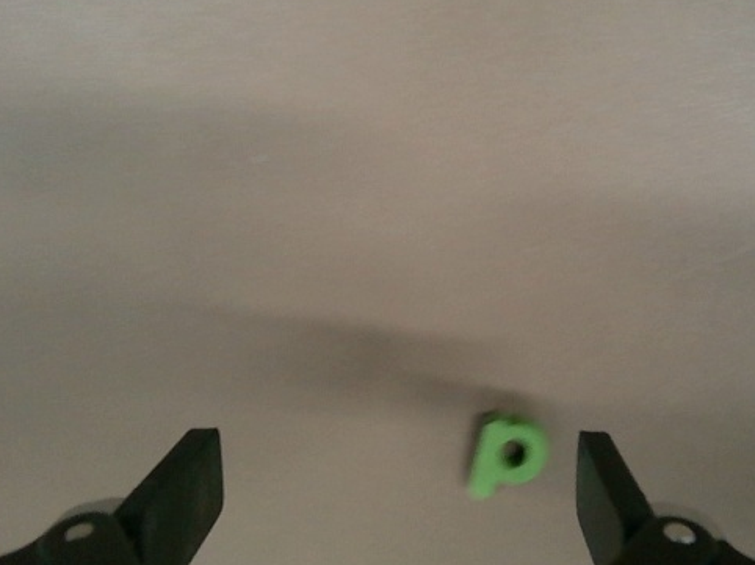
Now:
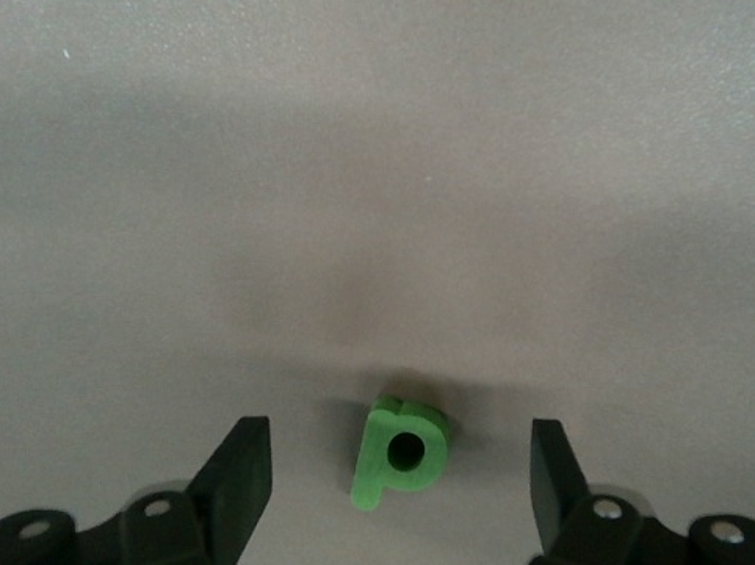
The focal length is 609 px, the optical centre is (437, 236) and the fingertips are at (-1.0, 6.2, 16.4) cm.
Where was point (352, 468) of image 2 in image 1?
[467, 469]
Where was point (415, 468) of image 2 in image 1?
[521, 466]
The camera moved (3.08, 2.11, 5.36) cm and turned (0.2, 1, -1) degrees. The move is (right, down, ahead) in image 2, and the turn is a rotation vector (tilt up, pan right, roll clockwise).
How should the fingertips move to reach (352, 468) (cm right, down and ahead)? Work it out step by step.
Match in image 1: (467, 469)
Lens distortion: small
Without the rotation = (467, 469) rotated by (-0.2, -1, 1) degrees = (452, 472)
Disparity in x = 452 - 352 = 100 px
Pixels from centre = 452 - 437 = 15 px
Depth = (focal length * move right - pixels from centre * move ahead) / disparity = (609 * 3.08 - 15 * 5.36) / 100 = (1875.72 - 80.4) / 100 = 1795.32 / 100 = 18.0 cm
Right of the camera = (x - centre x) * depth / focal length = (352 - 437) * 18.0 / 609 = -2.5 cm
Down from the camera = (y - centre y) * depth / focal length = (468 - 236) * 18.0 / 609 = 6.9 cm
From the fingertips = (right, down, depth) - fingertips = (-2.5, 6.9, 18.0) - (-1.0, 6.2, 16.4) = (-1.5, 0.7, 1.6) cm
Between the fingers? no
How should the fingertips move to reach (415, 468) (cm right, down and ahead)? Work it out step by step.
Match in image 1: (521, 466)
Lens distortion: small
Without the rotation = (521, 466) rotated by (-0.2, -1, 1) degrees = (506, 469)
Disparity in x = 506 - 415 = 91 px
Pixels from centre = 506 - 437 = 69 px
Depth = (focal length * move right - pixels from centre * move ahead) / disparity = (609 * 3.08 - 69 * 5.36) / 91 = (1875.72 - 369.84) / 91 = 1505.88 / 91 = 16.5 cm
Right of the camera = (x - centre x) * depth / focal length = (415 - 437) * 16.5 / 609 = -0.6 cm
Down from the camera = (y - centre y) * depth / focal length = (468 - 236) * 16.5 / 609 = 6.3 cm
From the fingertips = (right, down, depth) - fingertips = (-0.6, 6.3, 16.5) - (-1.0, 6.2, 16.4) = (0.4, 0.1, 0.1) cm
Between the fingers? yes
